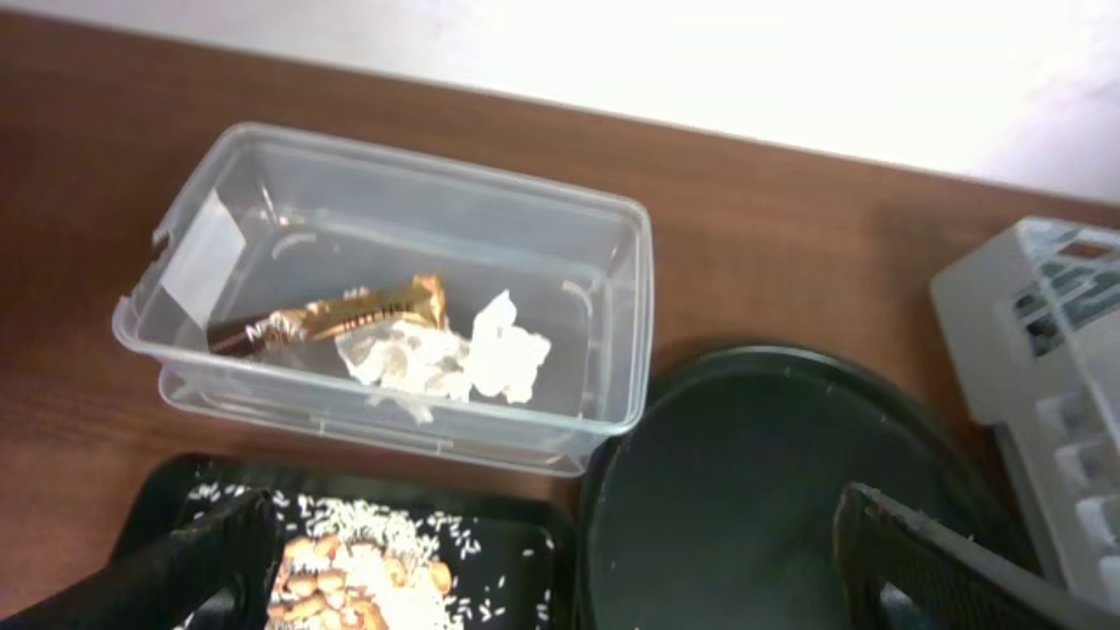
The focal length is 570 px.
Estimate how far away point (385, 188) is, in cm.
45.0
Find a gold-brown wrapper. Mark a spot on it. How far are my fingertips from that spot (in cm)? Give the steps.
Where the fingertips would meet: at (555, 517), depth ~ 9.5 cm
Gold-brown wrapper: at (317, 322), depth ~ 41.2 cm
Forward = object depth - fingertip depth = 41.2 - 9.5 = 31.7 cm
Right of the fingertips ~ -17.6 cm
Down from the fingertips ~ -2.9 cm
Straight-line distance = sqrt(forward**2 + right**2 + down**2) = sqrt(31.7**2 + (-17.6)**2 + (-2.9)**2) = 36.4 cm
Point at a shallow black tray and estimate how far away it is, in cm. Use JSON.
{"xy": [515, 525], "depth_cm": 40.0}
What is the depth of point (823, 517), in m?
0.442
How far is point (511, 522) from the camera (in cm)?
40.1
